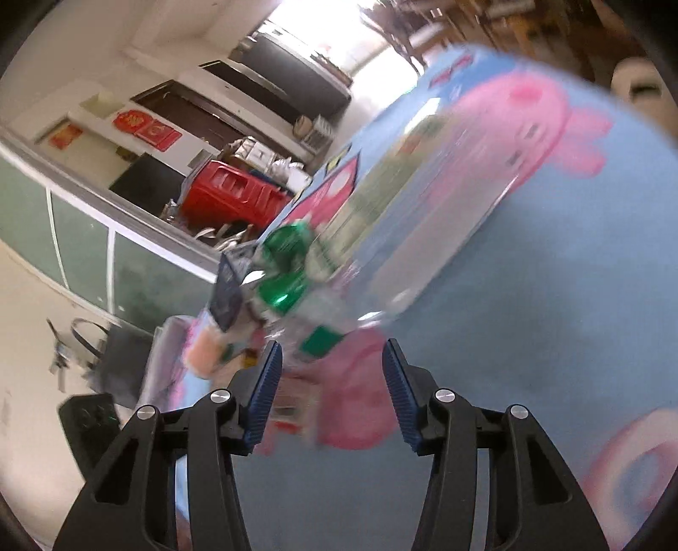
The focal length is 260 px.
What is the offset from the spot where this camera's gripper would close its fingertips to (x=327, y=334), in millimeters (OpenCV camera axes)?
(-4, -2, 50)

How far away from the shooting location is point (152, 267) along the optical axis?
624 millimetres

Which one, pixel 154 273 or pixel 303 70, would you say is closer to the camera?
pixel 154 273

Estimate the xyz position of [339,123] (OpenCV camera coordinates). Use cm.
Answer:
(9.9, -210.2, 294.1)

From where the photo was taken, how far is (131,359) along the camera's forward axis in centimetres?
84.2

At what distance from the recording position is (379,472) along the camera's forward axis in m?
0.125

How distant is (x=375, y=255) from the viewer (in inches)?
8.15

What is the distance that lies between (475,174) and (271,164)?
1.801 metres

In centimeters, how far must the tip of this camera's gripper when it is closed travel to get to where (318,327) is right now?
5.3

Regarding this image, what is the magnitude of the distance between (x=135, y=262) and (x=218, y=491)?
0.804 m

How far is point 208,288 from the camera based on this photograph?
2.245 ft

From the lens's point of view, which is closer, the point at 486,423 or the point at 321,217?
the point at 486,423

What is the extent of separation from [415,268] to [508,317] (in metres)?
0.074

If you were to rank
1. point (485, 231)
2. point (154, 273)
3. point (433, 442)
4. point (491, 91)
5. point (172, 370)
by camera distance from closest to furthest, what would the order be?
point (433, 442) < point (485, 231) < point (491, 91) < point (154, 273) < point (172, 370)

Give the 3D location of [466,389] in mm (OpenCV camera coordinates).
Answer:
(68, 53, 112)

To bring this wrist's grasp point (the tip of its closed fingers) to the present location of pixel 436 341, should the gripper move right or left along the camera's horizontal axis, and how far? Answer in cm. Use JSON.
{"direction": "right", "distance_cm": 5.8}

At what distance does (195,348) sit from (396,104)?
0.448 m

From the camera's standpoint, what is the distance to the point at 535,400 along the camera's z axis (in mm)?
81

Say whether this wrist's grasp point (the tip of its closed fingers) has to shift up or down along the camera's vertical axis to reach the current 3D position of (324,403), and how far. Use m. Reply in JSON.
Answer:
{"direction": "down", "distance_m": 0.053}

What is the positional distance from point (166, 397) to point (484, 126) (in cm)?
98.6

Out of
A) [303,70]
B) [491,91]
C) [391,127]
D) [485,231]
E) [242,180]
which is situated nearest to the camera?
[485,231]

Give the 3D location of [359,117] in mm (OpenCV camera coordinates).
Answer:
(311, -1927, 2538)

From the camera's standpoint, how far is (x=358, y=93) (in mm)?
3053

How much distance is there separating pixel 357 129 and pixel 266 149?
1174 millimetres

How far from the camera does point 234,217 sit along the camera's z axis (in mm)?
1305

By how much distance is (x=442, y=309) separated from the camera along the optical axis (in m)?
0.142

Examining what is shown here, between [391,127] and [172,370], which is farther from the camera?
[172,370]
